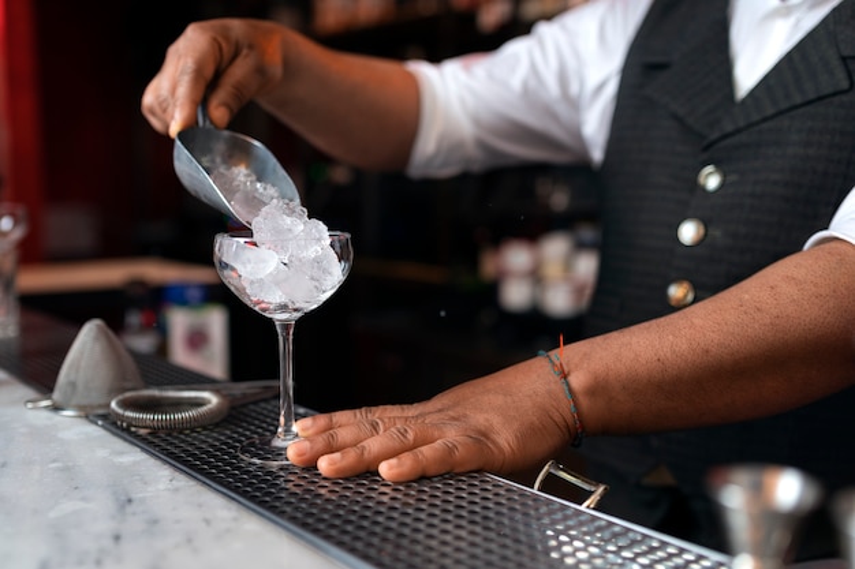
Is the metal ice scoop at a shallower depth than the cocktail coupe glass @ [280, 309]? Return JSON. -> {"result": false}
Depth reading at the beaded bracelet (centimeters)? Return JSON. -> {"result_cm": 92.6}
which one closer to camera, the metal cone strainer or point [497, 70]? Return JSON. -> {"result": "metal cone strainer"}
Which has more distance from the camera: point [425, 122] or the strainer spring coil? Return JSON. -> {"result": "point [425, 122]"}
